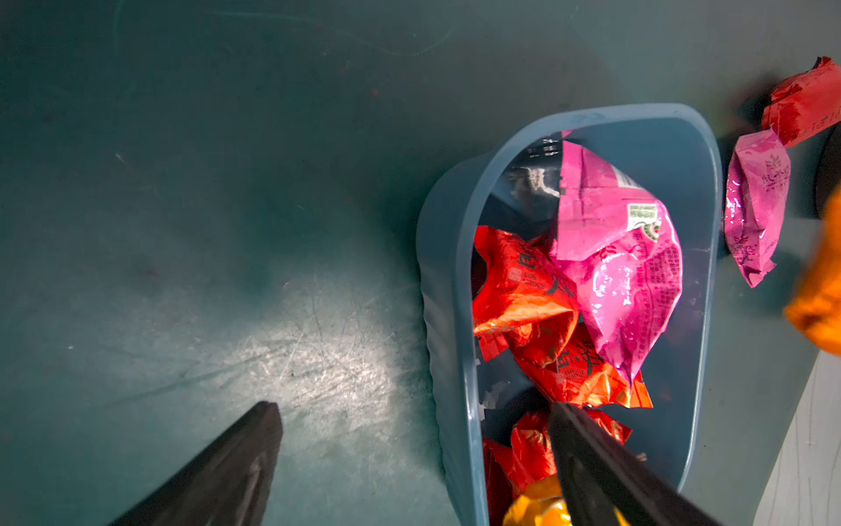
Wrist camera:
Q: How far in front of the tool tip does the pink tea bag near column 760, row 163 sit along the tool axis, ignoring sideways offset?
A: 7.7 inches
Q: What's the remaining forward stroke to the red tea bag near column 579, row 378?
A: 2.4 inches
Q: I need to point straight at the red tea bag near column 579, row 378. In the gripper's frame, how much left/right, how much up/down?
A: 3.8 inches to the right and 2.0 inches down
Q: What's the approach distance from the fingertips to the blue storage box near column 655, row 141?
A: 3.7 inches
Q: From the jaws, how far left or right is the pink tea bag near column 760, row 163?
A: 11.6 inches to the right
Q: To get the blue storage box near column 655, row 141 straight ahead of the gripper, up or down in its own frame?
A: up
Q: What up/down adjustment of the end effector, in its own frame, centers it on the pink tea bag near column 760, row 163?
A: 1.6 inches up
